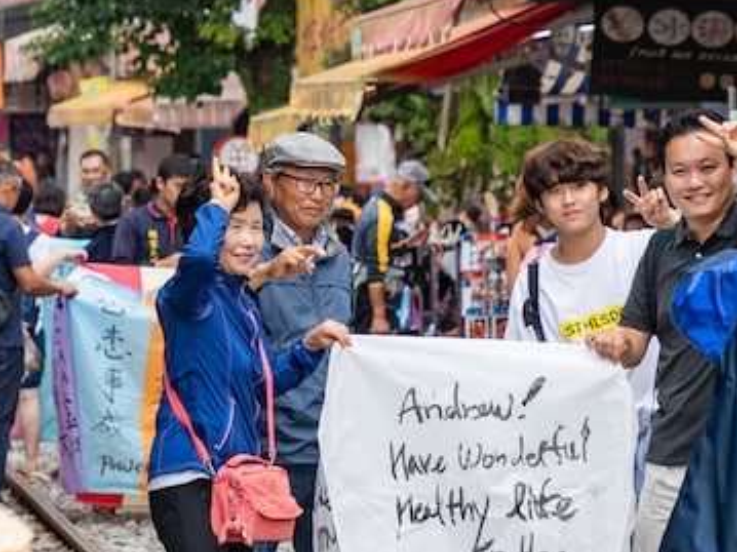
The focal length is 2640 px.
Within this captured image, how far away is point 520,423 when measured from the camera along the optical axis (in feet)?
28.1

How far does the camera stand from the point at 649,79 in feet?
53.2

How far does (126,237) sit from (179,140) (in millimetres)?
25271

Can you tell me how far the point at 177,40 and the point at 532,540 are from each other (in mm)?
22451

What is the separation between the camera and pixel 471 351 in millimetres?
8526

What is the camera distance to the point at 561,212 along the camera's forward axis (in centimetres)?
883

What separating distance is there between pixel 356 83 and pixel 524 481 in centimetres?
1083

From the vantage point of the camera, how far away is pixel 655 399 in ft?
29.2

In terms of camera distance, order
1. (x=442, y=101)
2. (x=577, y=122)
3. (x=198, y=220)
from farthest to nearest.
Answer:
(x=442, y=101) → (x=577, y=122) → (x=198, y=220)

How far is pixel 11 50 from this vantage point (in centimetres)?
4669

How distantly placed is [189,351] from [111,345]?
22.7 ft

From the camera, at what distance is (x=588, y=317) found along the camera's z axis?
29.7 ft

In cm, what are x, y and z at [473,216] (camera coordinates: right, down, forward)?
(85, -49, 2167)

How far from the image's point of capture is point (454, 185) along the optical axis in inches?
944

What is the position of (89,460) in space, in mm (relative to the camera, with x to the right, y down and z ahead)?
(-1642, 1088, 15439)

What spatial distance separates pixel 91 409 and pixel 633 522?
6.84 m

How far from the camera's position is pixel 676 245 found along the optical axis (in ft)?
25.9

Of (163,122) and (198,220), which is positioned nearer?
(198,220)

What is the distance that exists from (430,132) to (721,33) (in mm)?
10100

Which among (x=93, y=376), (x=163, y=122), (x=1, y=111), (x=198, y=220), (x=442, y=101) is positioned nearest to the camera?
(x=198, y=220)

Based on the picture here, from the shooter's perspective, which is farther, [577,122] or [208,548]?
[577,122]

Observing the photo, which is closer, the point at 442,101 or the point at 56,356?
the point at 56,356

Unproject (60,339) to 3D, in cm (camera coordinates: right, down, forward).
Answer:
(-181, 37, 1544)
